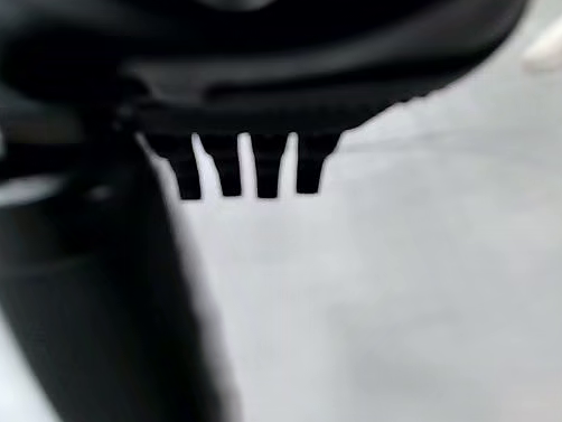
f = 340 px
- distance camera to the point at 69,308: 6.5 centimetres
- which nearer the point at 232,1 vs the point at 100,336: the point at 232,1
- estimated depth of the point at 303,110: 6.5 centimetres
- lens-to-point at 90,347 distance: 6.9 centimetres
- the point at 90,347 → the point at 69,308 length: 1.0 centimetres
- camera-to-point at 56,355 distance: 7.0 centimetres
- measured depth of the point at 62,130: 6.0 centimetres
